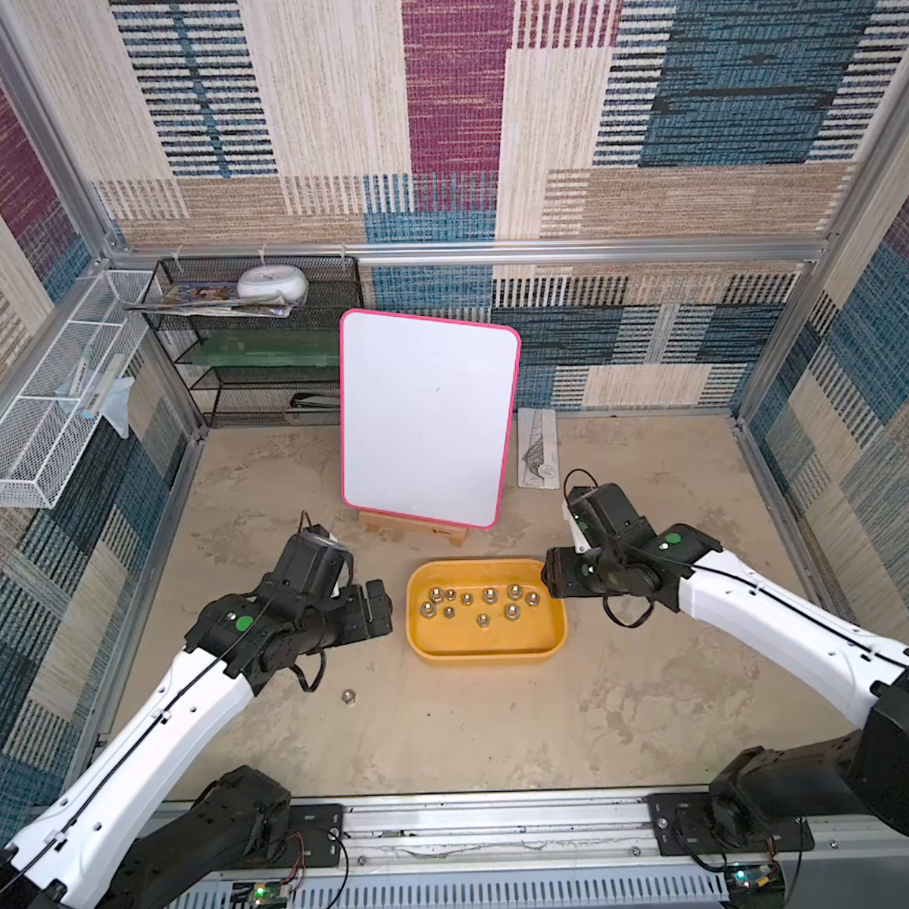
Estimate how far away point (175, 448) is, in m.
1.204
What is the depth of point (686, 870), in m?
0.728
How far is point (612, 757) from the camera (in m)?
0.814
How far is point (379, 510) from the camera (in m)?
1.023
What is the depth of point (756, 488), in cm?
111.9
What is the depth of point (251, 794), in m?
0.648
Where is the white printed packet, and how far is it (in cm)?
(538, 425), 120.4 cm
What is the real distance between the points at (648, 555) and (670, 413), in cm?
75.5
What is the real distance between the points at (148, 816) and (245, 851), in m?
0.232
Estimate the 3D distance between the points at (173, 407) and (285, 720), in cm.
68.8
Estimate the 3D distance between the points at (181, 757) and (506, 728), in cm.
50.1
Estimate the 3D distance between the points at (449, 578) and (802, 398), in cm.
73.8
